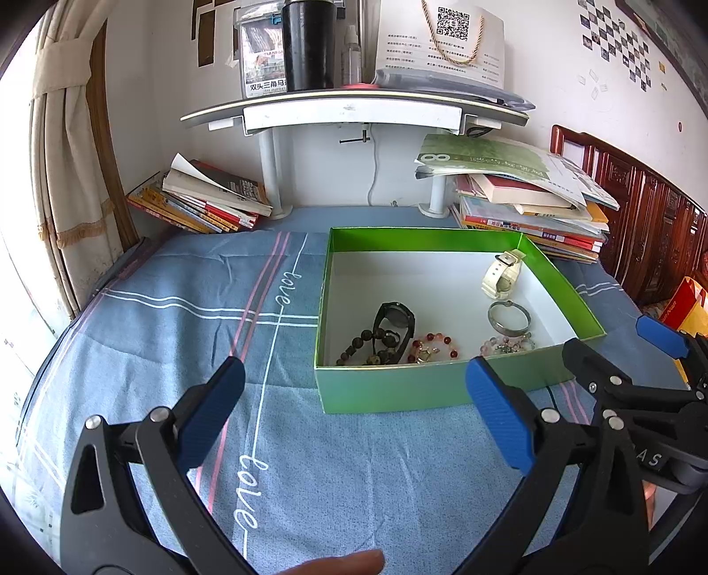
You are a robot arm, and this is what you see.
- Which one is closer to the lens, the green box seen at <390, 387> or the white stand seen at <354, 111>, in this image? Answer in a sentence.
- Measured from the camera, the closer of the green box seen at <390, 387> and the white stand seen at <354, 111> is the green box.
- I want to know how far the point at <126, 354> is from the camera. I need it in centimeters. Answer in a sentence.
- The distance between the lens and the point at <126, 354> is 25 centimeters.
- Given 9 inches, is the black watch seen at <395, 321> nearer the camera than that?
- no
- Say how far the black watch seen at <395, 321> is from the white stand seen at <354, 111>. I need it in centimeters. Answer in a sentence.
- The 3D distance between the black watch seen at <395, 321> and the white stand seen at <354, 111> comes to 23 centimeters.
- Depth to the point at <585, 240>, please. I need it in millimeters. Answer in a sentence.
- From where the picture was taken, the point at <585, 240> is about 366 millimeters away.
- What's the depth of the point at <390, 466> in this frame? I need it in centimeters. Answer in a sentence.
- The distance from the camera to the point at <390, 466> is 18 centimeters.
